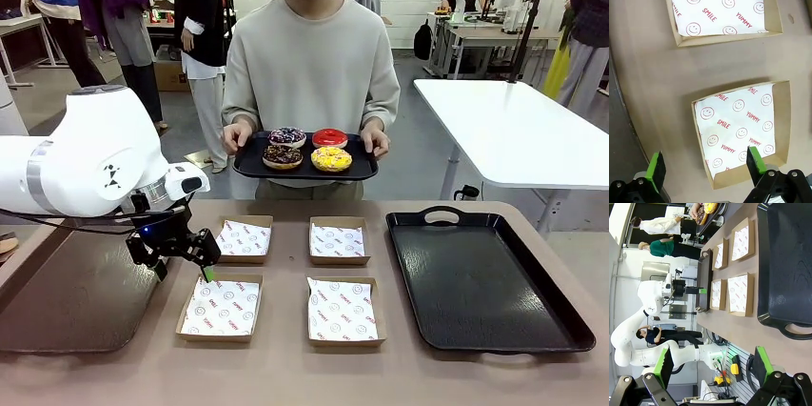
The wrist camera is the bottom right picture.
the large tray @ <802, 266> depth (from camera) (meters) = 0.3
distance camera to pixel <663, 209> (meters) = 3.9
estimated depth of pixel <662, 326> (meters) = 4.1
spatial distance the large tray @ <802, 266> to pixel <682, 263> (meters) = 4.2
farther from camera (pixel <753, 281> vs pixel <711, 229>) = pixel <711, 229>
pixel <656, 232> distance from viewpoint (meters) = 2.1
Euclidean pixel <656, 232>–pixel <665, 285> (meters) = 1.8
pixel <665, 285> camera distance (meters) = 0.7
